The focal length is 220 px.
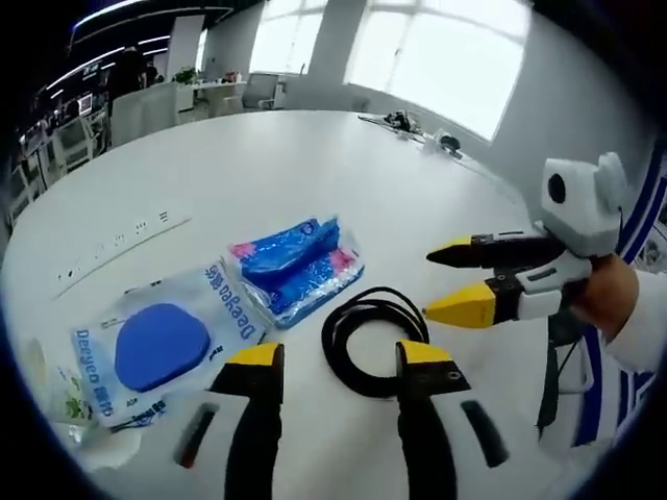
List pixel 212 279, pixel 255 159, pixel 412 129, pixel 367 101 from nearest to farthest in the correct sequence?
1. pixel 212 279
2. pixel 255 159
3. pixel 412 129
4. pixel 367 101

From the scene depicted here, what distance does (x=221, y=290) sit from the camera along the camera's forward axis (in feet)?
0.607

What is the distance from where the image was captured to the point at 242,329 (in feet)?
0.547

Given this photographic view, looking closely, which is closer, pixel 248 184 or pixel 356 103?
pixel 248 184

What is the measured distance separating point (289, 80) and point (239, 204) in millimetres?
3271

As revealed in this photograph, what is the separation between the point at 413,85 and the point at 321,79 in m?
1.205

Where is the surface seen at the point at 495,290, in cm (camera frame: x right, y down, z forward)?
(10.0, 2.7, 11.3)

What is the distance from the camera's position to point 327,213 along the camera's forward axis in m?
0.338

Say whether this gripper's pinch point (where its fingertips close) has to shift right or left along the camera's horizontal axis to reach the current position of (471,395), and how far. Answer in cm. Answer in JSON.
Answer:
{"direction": "right", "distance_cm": 5.2}

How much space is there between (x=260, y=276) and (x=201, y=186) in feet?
0.792

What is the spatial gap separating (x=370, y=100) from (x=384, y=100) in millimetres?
166

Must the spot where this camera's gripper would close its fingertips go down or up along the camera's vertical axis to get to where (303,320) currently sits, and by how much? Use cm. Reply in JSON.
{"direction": "down", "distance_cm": 2.0}

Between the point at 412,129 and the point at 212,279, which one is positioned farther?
the point at 412,129

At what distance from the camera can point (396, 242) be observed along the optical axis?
327 mm

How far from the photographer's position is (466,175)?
79.2 cm

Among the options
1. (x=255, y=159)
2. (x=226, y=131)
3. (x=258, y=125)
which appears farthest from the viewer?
(x=258, y=125)

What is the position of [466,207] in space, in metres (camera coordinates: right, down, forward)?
(0.339, -0.108, 0.514)

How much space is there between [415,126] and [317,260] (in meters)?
1.282

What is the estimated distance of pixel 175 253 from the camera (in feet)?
0.702

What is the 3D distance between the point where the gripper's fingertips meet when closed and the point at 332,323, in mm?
80

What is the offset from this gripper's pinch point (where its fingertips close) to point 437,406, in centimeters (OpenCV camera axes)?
(3.7, 0.5, -6.8)

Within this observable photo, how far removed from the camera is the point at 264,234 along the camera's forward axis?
0.897ft

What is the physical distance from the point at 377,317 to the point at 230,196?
0.919ft

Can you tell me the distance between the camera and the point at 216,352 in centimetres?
14.9

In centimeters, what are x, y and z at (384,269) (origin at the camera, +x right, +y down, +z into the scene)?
(5.7, 2.7, 28.0)

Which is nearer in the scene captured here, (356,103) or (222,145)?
(222,145)

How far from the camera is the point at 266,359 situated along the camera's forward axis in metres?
0.084
